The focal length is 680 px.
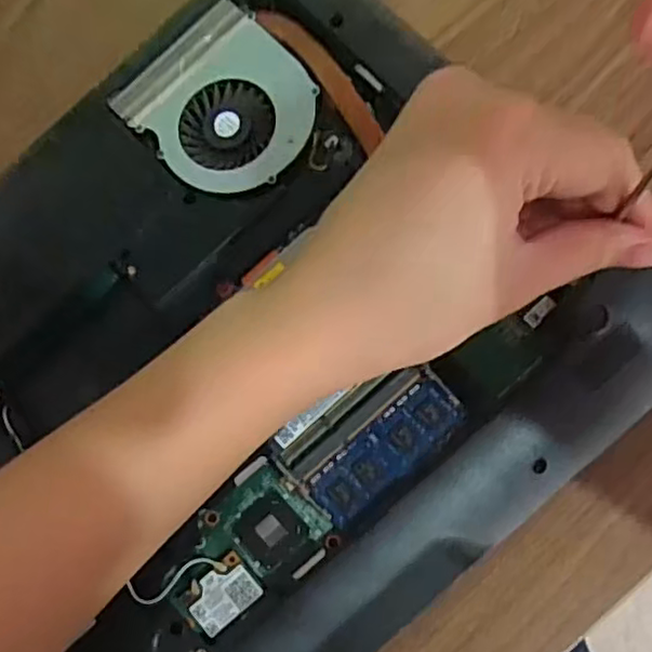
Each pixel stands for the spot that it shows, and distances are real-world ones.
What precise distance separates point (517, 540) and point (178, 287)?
0.594 feet

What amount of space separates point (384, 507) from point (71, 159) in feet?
0.676

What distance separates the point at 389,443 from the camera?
27.3 cm

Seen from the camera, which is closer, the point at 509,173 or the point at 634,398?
the point at 509,173

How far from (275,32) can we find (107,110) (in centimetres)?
8.1

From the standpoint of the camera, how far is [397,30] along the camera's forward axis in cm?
32.8

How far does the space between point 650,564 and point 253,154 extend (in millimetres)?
240

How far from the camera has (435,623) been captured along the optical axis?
26.9 centimetres

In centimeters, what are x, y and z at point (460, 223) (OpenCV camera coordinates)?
(3.5, -2.4, 19.4)

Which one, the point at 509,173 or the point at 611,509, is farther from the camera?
the point at 611,509

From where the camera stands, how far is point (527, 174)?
197 mm

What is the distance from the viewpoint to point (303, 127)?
0.319 metres

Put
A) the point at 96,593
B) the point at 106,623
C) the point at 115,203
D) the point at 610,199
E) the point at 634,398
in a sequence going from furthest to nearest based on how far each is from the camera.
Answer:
the point at 115,203 → the point at 634,398 → the point at 106,623 → the point at 610,199 → the point at 96,593

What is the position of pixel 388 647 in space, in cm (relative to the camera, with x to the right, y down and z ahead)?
(2.7, 13.7, 26.7)

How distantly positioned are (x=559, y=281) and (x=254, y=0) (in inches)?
8.02

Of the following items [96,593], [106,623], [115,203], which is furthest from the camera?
[115,203]

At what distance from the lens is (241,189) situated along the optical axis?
0.309 m

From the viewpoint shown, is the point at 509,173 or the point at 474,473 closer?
the point at 509,173

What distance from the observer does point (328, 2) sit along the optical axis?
334mm

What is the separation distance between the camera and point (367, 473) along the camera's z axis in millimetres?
269

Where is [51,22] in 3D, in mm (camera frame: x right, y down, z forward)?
(-146, -152, 400)

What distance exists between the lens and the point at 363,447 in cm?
27.3

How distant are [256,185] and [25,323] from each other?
0.391ft
